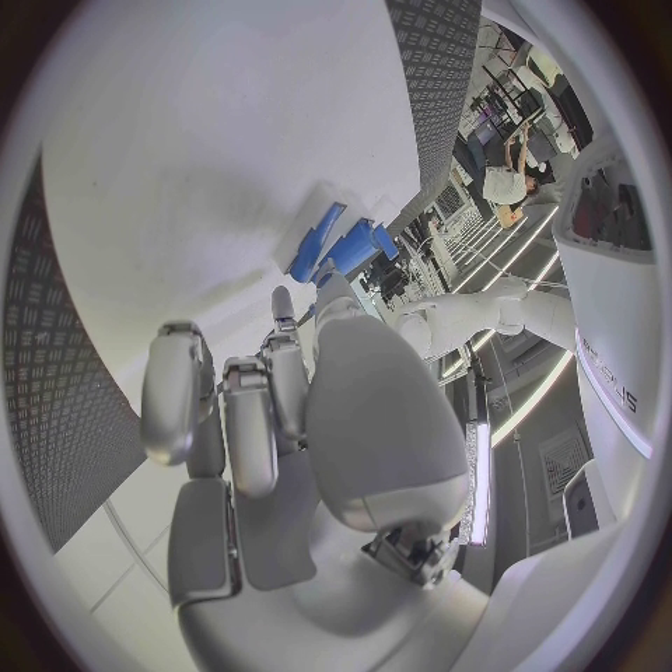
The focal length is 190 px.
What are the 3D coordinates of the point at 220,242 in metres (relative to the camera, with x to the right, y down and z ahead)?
(-0.050, -0.034, 0.075)

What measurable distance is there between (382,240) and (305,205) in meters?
0.166

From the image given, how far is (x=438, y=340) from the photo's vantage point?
1.284 feet

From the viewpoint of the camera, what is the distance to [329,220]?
104 mm

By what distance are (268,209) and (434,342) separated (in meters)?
0.418

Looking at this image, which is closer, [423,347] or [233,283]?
[233,283]

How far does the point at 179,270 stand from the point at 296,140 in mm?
66

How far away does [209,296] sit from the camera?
0.099 meters

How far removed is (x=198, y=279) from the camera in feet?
0.263

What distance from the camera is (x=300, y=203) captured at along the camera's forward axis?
97mm

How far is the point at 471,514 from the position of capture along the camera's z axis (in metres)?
0.430

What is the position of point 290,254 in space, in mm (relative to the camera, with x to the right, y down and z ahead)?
(-26, -44, 120)

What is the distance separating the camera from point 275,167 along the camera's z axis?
0.064 m

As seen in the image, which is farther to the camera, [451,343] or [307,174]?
[451,343]

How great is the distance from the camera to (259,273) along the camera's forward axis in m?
0.129

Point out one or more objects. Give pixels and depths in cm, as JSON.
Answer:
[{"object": "blue blocks", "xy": [340, 248], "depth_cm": 14.0}]

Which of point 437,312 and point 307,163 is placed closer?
point 307,163

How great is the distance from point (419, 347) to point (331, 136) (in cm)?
38.7
